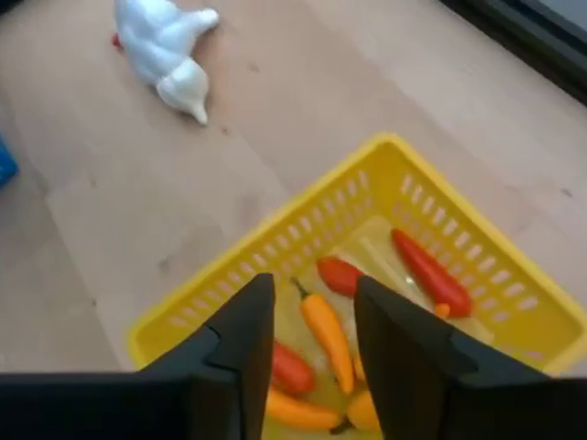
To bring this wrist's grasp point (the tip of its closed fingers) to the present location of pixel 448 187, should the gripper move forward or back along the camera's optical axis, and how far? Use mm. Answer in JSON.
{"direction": "forward", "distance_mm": 54}

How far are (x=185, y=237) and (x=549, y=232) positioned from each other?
7.91 inches

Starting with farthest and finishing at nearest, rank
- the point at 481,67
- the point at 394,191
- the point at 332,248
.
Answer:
the point at 481,67 > the point at 332,248 > the point at 394,191

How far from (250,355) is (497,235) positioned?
0.125 m

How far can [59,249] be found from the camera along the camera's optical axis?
0.260m

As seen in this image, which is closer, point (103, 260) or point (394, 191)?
point (394, 191)

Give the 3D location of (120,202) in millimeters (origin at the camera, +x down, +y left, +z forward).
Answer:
(-12, 116, 262)

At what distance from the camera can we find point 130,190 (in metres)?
0.264

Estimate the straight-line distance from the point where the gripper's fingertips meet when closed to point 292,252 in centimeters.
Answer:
9.0

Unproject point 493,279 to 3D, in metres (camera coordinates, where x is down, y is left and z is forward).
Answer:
(0.025, -0.084, 0.170)

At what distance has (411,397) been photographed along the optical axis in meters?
0.072

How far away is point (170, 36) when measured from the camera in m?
0.253

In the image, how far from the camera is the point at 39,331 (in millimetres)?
243

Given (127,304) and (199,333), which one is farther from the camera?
(127,304)

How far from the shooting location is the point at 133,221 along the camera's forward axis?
0.255 meters

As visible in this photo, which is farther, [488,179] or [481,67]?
[481,67]

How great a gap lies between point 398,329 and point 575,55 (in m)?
0.214

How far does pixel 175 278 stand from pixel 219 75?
5.75 inches

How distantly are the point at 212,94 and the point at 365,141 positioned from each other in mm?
113

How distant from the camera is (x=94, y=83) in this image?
11.94 inches

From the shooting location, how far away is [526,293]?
0.156m

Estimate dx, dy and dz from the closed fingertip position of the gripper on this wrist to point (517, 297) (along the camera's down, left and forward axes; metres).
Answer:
(0.012, -0.084, 0.053)

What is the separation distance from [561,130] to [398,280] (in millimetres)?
123

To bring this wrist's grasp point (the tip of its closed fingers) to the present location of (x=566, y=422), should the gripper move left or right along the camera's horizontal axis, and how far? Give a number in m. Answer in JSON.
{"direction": "right", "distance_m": 0.020}

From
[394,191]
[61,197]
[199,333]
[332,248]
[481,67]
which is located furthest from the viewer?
[61,197]

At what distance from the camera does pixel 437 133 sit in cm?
23.4

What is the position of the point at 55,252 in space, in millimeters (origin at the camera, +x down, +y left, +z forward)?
(22, 160, 260)
